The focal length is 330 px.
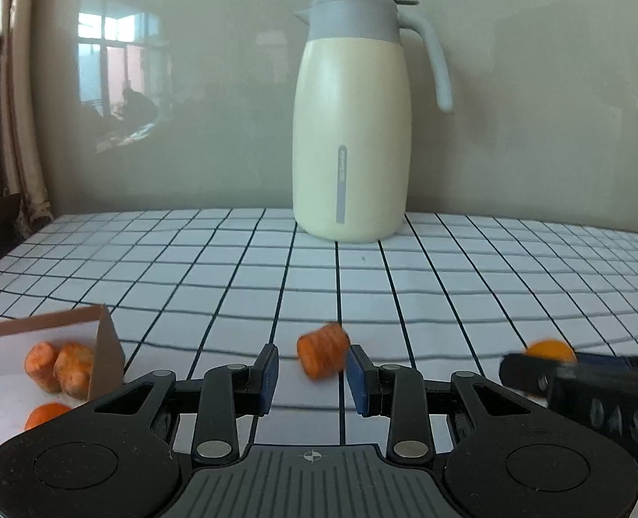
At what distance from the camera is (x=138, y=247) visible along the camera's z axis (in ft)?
1.139

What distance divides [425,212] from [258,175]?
250mm

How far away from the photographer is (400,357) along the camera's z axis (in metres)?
0.209

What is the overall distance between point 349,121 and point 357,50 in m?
0.072

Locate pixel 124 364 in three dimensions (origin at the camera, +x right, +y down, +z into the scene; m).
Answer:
(-0.131, 0.071, 0.191)

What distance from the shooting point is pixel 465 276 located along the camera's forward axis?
0.991 ft

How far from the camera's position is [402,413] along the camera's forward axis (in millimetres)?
73

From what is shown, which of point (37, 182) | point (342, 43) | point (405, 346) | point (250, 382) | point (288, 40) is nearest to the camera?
point (250, 382)

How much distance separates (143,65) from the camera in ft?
1.277

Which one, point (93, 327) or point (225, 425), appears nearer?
point (225, 425)

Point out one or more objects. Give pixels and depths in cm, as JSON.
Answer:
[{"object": "carrot chunk", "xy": [323, 357], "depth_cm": 18.8}, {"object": "cream thermos jug", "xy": [351, 119], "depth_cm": 30.0}, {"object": "open cardboard box", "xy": [105, 357], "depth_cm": 15.1}]

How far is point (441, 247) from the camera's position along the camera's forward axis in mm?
355

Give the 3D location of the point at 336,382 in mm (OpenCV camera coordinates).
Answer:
(10, 74, 192)

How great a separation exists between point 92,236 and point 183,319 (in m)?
0.253

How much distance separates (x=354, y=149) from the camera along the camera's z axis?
31.0cm

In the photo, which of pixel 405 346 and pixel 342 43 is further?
pixel 342 43

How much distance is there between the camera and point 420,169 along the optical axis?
0.454m

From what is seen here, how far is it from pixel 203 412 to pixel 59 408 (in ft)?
0.381
